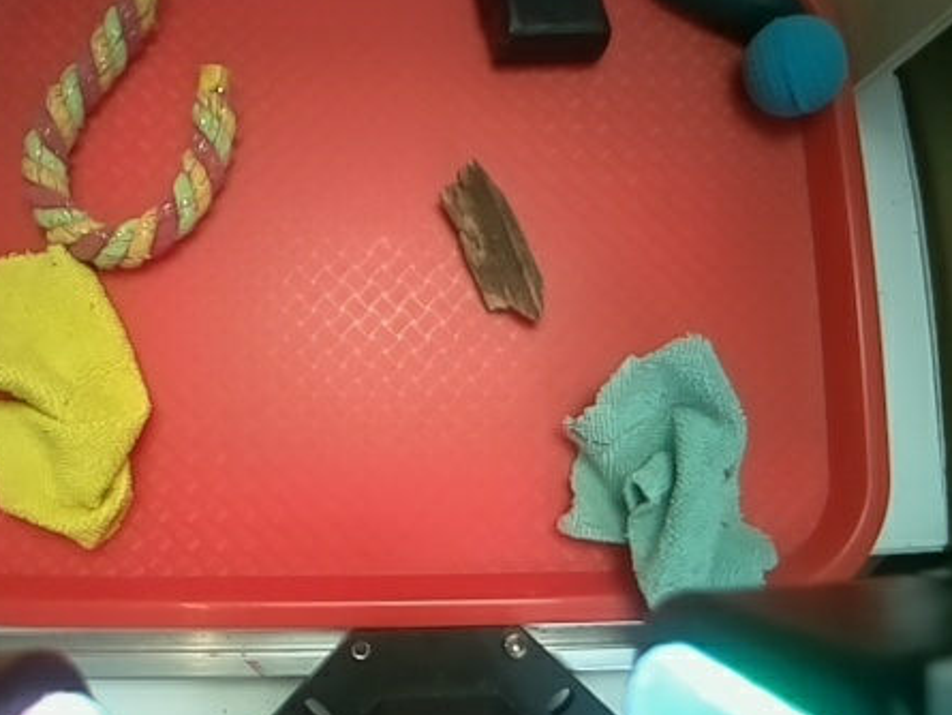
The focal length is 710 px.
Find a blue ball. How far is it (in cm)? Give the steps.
Position in the image: (794, 67)
Edge pixels: (743, 66), (848, 66)
Apparent size = 848 - 743 = 105 px
Physical size ≈ 4.2 cm
Depth = focal length * physical size / apparent size = 710 * 4.2 / 105 = 28.4 cm
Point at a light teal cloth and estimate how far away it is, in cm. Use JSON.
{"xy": [662, 461], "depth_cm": 27.7}
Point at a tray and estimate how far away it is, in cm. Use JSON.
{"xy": [354, 416], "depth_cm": 28.4}
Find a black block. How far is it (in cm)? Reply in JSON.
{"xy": [542, 5], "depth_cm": 27.8}
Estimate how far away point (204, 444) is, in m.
0.28
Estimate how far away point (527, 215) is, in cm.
29.2
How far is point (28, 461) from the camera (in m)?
0.27
